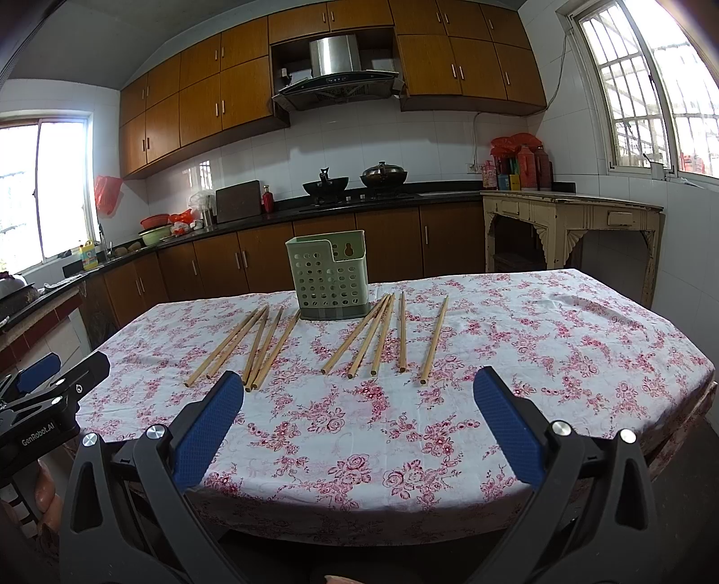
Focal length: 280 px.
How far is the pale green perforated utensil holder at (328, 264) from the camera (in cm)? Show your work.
Actual span ≈ 12.9 cm
Edges: (294, 280), (366, 272)
Apparent span = √((366 - 294)² + (280 - 272)²) = 72 px
Distance = focal length · actual span / apparent span = 280 · 12.9 / 72 = 50.2 cm
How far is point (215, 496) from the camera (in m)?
0.179
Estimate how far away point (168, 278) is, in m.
1.772
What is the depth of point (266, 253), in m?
1.684
